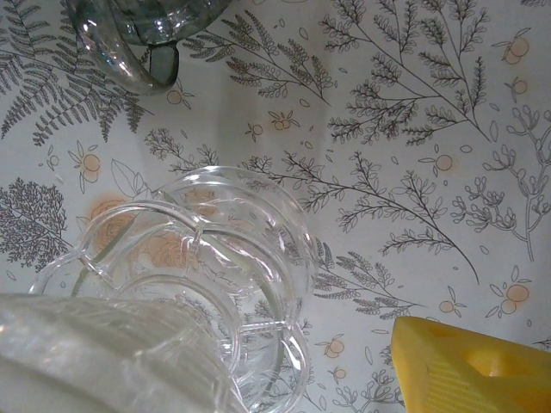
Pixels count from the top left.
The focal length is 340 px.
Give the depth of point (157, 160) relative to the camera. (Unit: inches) 8.0
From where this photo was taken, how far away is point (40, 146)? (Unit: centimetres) 20.7
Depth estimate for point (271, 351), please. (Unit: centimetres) 21.5
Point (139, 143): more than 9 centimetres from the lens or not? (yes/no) yes
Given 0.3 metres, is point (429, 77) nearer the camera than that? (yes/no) yes
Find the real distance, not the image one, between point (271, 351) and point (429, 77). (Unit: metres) 0.188
